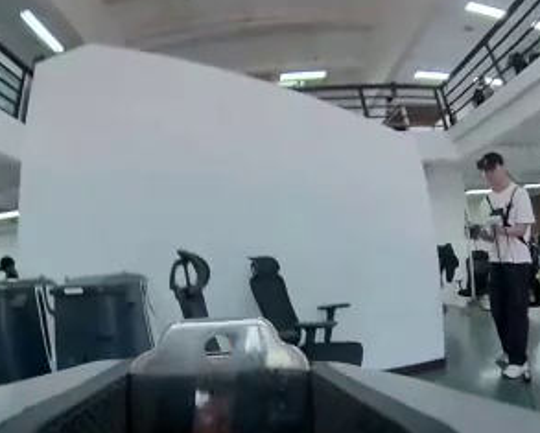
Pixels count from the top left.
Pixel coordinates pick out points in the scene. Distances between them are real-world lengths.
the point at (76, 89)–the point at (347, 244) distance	3146 millimeters
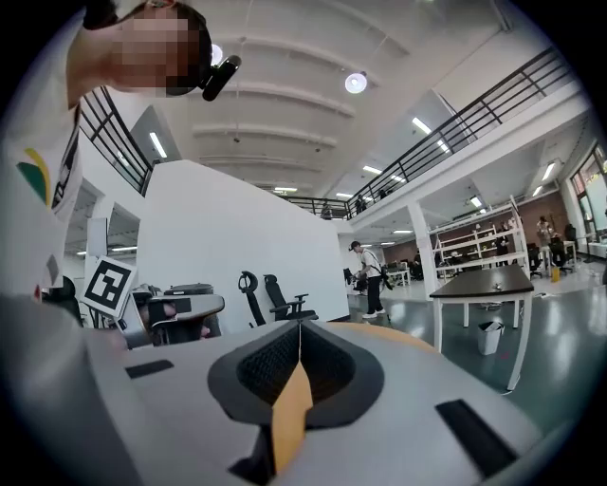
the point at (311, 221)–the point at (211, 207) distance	2009 millimeters
